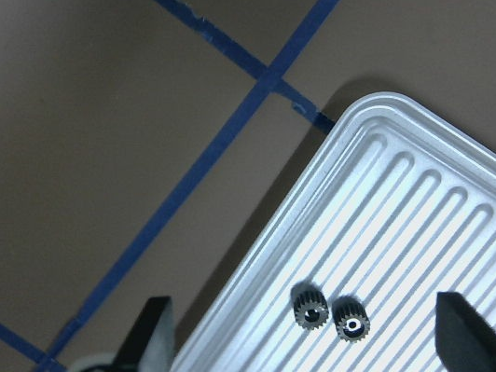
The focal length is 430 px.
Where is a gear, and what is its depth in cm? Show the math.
Pixel: (310, 307)
Endpoints: (304, 291), (316, 327)
Size in pixels = sqrt((316 - 304)^2 + (327 - 291)^2) = 38 px
Real size ≈ 2.3 cm
Depth = focal length * real size / size in pixels = 430 * 2.3 / 38 = 26.0 cm
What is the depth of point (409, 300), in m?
0.278
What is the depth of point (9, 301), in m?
0.283
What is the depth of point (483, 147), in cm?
25.1
